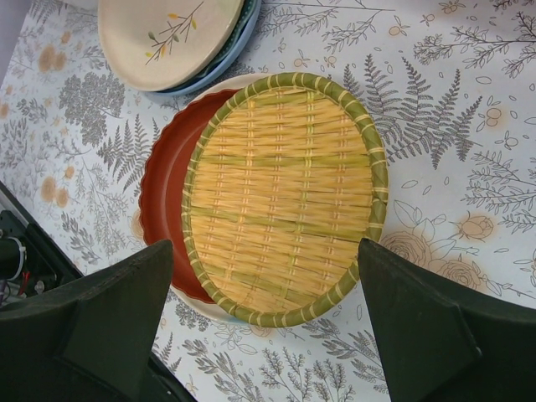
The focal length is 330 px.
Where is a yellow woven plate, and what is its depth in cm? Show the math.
Location: (280, 197)
Endpoints: (244, 320), (325, 78)
Apparent size = √((325 − 244)² + (320 − 78)²) = 255 px
Real size ≈ 17.1 cm
Distance from the camera = focal length × real size / apparent size = 330 × 17.1 / 255 = 22.1 cm
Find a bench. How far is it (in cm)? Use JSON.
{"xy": [452, 126], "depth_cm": 24.8}
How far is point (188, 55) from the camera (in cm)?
33.0
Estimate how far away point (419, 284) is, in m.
0.091
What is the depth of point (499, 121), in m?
0.235
